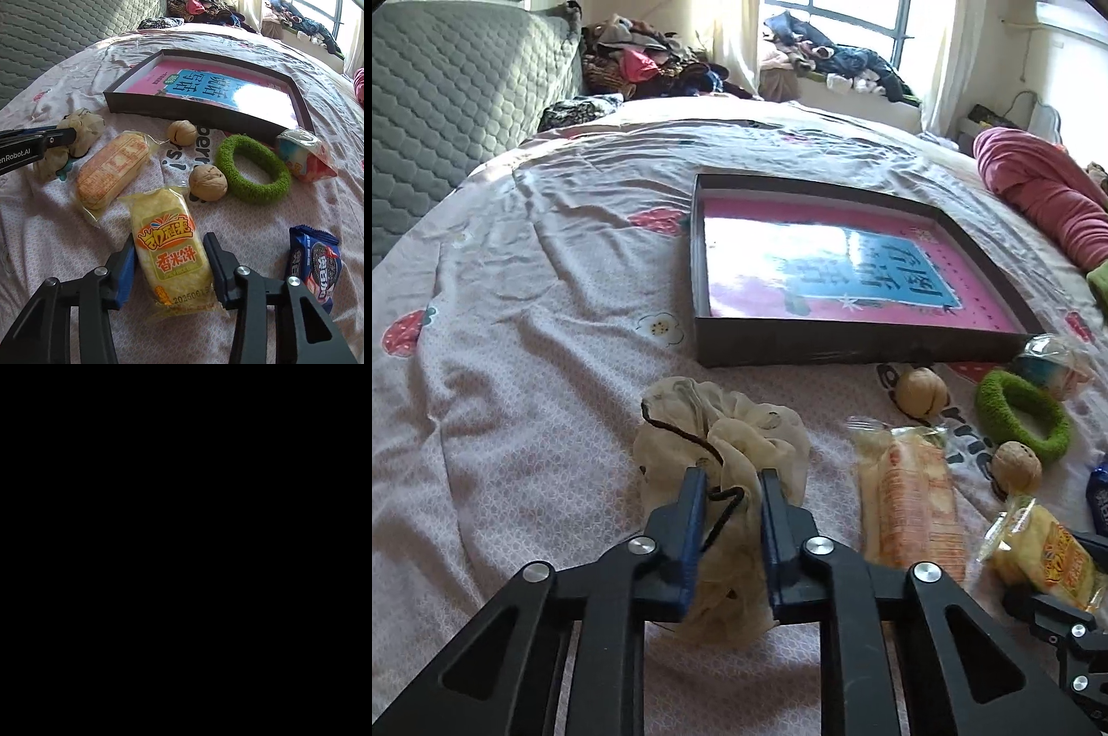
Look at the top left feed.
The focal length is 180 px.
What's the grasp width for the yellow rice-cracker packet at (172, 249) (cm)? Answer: 3.8 centimetres.
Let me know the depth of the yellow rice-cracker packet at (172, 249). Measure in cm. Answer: 9.8 centimetres.
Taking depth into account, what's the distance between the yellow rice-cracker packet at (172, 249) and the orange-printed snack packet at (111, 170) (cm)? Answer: 8.5 centimetres.
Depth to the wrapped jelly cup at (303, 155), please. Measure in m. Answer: 0.136 metres.
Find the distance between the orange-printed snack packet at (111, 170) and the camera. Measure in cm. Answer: 14.1 centimetres.
